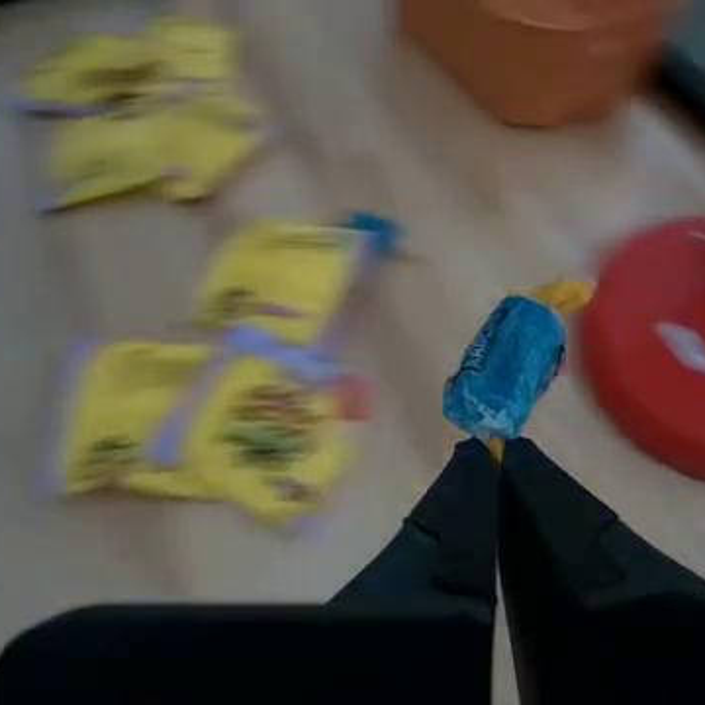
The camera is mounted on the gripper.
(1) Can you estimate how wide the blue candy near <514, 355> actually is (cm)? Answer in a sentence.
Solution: I'd say 1.6 centimeters.
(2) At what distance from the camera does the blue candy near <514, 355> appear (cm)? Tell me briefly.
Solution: About 11.2 centimeters from the camera.
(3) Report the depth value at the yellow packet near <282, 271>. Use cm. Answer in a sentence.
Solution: The yellow packet near <282, 271> sits about 32.8 centimeters away.
